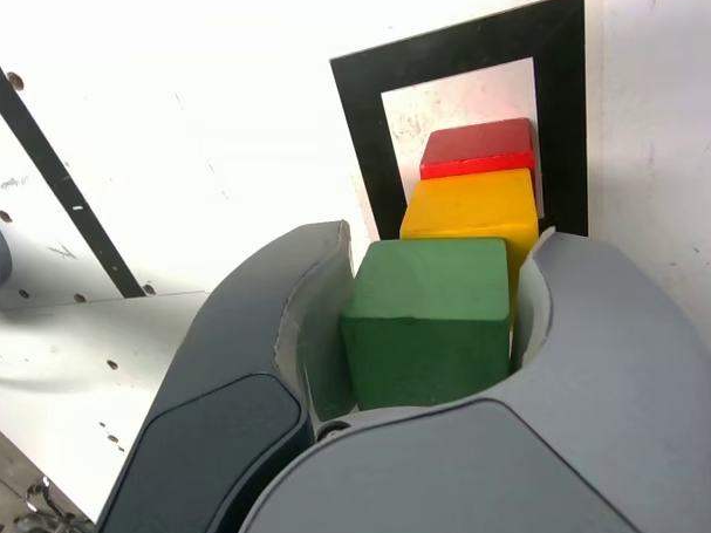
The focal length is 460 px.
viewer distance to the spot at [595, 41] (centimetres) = 17
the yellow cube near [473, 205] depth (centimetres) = 14
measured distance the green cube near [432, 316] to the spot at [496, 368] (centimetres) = 2
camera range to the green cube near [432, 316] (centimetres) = 10
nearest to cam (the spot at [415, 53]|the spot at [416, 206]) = spot at [416, 206]
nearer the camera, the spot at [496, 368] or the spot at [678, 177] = spot at [496, 368]
